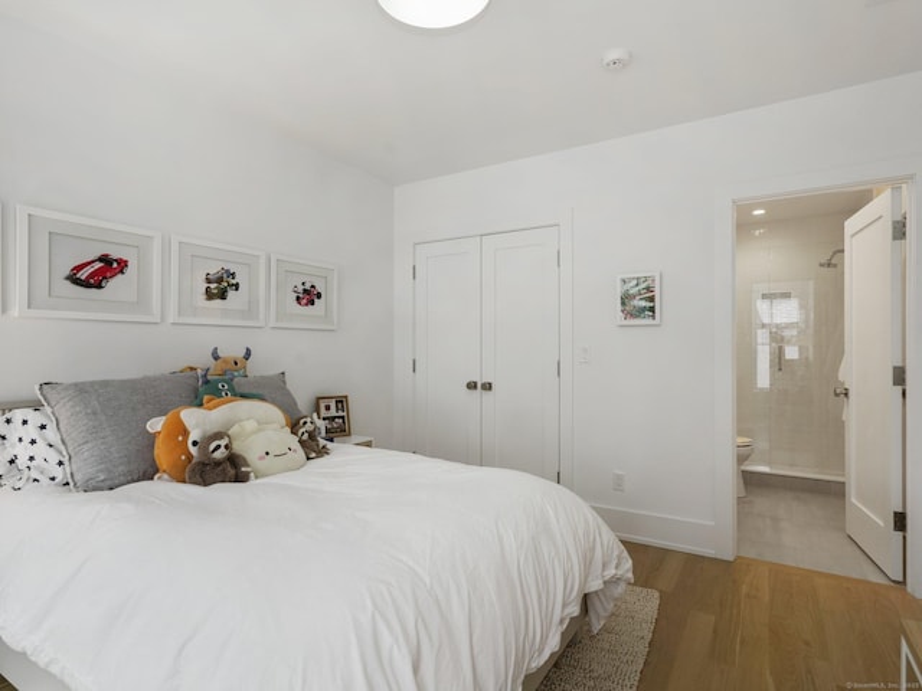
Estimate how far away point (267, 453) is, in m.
2.125
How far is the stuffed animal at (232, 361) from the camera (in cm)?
268.2
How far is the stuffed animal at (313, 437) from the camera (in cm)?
251.0
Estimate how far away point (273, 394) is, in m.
2.621
